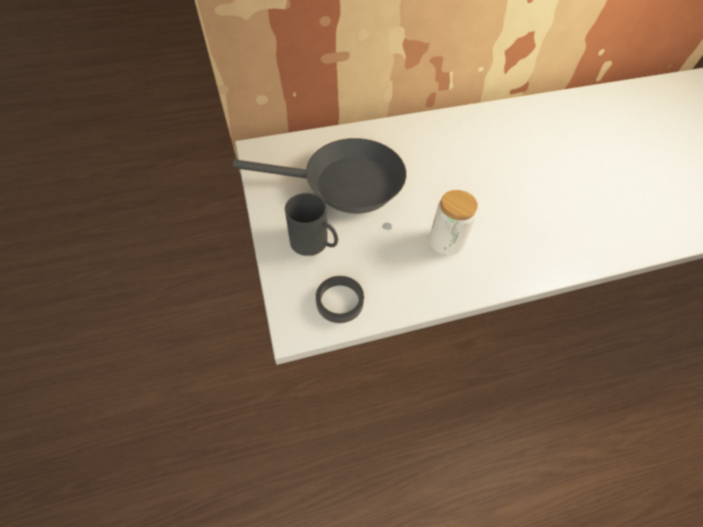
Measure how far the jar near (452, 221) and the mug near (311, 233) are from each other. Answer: 281 mm.
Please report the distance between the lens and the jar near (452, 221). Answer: 822 mm.
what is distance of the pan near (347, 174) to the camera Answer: 1044 mm.
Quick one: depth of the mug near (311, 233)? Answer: 842 mm.
